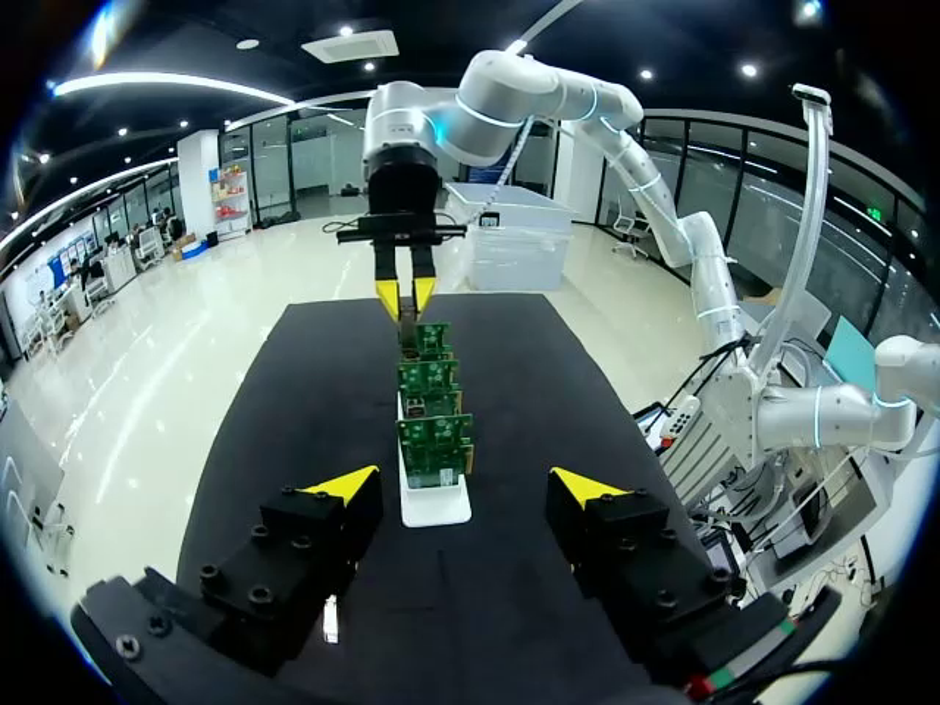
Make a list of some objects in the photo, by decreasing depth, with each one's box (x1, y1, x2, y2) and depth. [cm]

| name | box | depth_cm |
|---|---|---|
| white office chair | [611, 195, 652, 258] | 427.5 |
| white display shelf | [213, 167, 251, 241] | 408.8 |
| translucent plastic storage box | [446, 184, 573, 291] | 246.1 |
| green circuit board | [402, 323, 452, 361] | 38.3 |
| green circuit board | [402, 389, 463, 419] | 34.7 |
| green circuit board | [398, 360, 458, 397] | 32.4 |
| green circuit board | [398, 414, 473, 489] | 28.2 |

